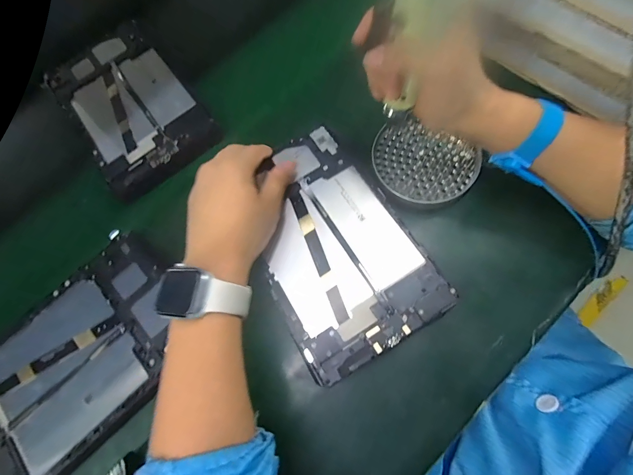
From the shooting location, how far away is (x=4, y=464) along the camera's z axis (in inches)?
11.91

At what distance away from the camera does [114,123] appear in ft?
1.36

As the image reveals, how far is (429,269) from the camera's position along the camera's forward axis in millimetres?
316

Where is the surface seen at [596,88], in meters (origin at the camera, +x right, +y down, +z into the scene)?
(0.300, -0.159, 0.352)

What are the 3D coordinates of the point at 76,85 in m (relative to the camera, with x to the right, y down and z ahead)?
(-0.322, -0.204, 0.441)

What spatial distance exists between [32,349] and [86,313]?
0.200 feet

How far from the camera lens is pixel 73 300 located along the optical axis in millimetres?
344

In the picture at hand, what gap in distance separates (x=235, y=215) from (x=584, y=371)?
0.40m

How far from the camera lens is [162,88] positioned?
1.386 feet

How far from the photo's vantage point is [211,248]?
0.851ft

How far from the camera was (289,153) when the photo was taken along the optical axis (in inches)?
14.77

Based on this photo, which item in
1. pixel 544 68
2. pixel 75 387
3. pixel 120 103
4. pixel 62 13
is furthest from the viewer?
pixel 62 13

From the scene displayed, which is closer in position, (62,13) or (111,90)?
(111,90)

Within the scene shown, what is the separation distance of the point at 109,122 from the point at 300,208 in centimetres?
27.9

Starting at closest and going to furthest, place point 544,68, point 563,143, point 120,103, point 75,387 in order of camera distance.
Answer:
1. point 563,143
2. point 75,387
3. point 544,68
4. point 120,103

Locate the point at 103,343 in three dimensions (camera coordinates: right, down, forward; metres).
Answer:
(-0.214, 0.106, 0.330)

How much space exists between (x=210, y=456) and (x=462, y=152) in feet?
1.20

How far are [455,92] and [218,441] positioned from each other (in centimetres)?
30.5

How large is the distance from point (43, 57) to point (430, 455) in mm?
761

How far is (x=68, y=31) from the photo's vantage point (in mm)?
551

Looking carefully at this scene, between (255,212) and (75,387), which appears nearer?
(255,212)

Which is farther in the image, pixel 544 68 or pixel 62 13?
pixel 62 13

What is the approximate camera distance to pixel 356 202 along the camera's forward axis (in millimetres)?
350
